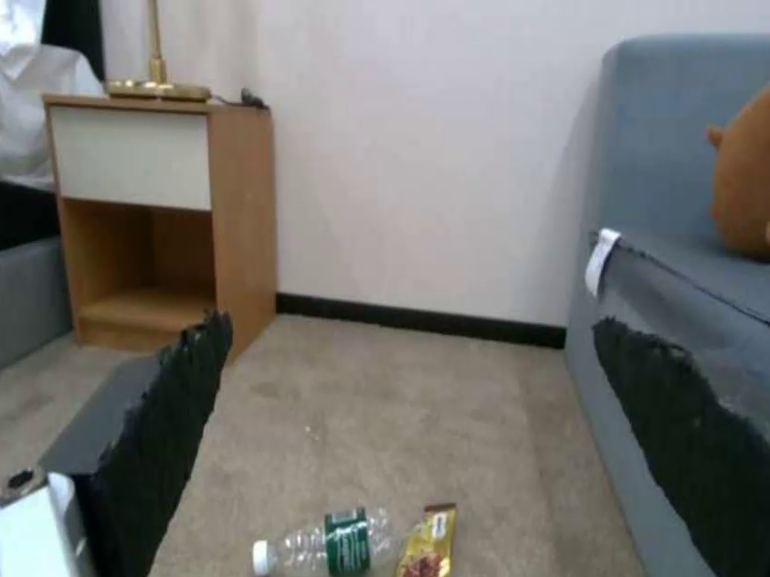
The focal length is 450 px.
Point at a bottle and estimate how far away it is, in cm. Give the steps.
Pixel: (354, 541)
Opposite edges: (253, 563), (396, 533)
Apparent size = sqrt((396 - 253)^2 + (563 - 533)^2) = 146 px
Physical size: about 19.7 cm
Depth = focal length * physical size / apparent size = 450 * 19.7 / 146 = 60.7 cm
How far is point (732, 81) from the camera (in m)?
0.888
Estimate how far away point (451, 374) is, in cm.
107.2
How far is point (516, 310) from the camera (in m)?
1.219
